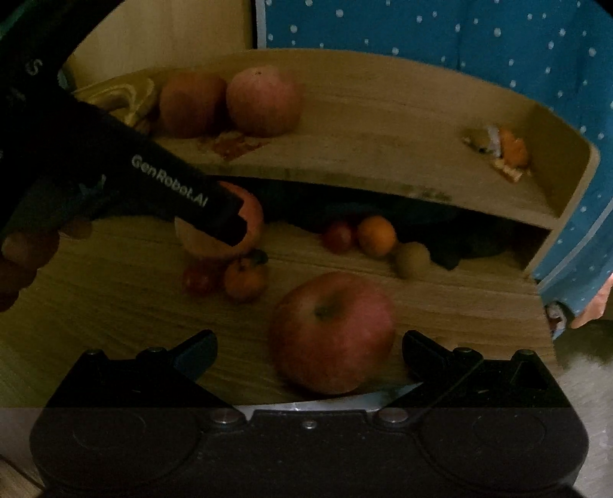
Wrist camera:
<question>Compared with the redder apple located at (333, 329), is the small red fruit located at (339, 237) the object that calls for a wider grip from the robot hand?</question>
<answer>no</answer>
<question>Would the small red fruit located at (339, 237) need a longer hook than the redder apple to pull it in to the camera?</question>
<answer>yes</answer>
<question>If the camera can't move and both are equally far away, which of the small red fruit located at (339, 237) or the redder apple would need a more telephoto setting to fill the picture?</question>
<answer>the small red fruit</answer>
<question>Rebuilding this photo as paper cutout layers, should the small red fruit located at (339, 237) be placed in front of the redder apple?</question>
<answer>no</answer>
